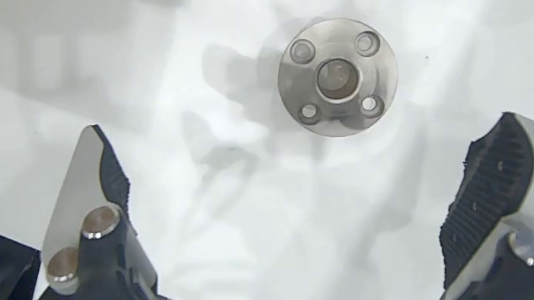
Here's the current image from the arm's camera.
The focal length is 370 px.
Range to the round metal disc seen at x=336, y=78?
16.6 cm or so.
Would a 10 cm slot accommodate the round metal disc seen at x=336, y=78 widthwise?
Yes
